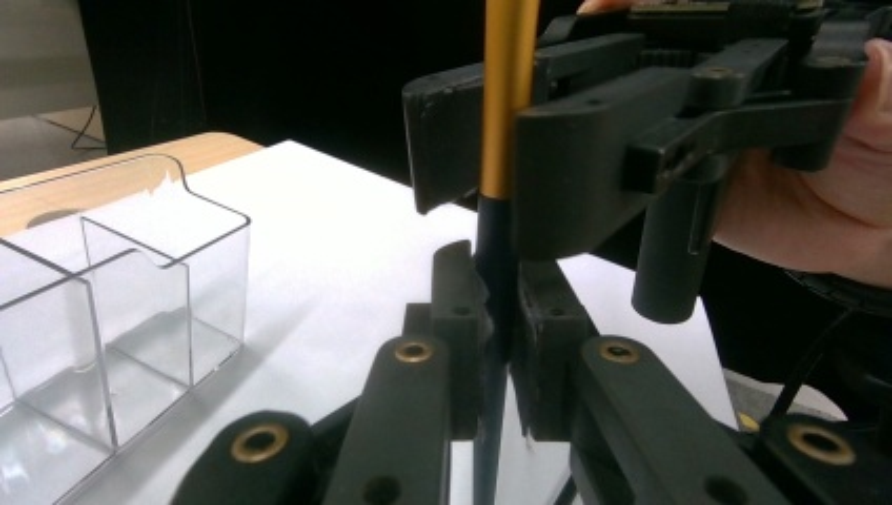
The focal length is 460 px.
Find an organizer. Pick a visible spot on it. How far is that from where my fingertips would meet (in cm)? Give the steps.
Where the fingertips would meet: pixel (485, 282), depth ≈ 11.4 cm
Organizer: pixel (156, 299), depth ≈ 18.4 cm
Ahead = object depth − fingertip depth = 18.4 − 11.4 = 7.0 cm
Right of the fingertips ≈ -12.7 cm
Down from the fingertips ≈ 1.2 cm
Straight-line distance = √(ahead² + right² + down²) = √(7.0² + (-12.7)² + 1.2²) = 14.6 cm
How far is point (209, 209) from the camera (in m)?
0.232
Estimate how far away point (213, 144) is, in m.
0.536
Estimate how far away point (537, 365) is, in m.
0.068
